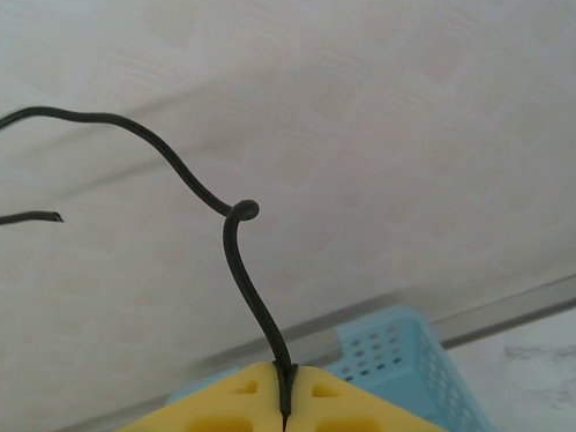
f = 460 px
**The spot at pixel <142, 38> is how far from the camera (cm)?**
About 21 cm

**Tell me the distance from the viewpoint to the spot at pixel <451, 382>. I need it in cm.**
About 31 cm

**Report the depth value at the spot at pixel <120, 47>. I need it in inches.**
About 8 in

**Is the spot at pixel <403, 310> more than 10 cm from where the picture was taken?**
Yes

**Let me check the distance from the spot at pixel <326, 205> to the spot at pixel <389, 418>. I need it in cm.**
About 24 cm

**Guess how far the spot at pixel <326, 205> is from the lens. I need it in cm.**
About 30 cm

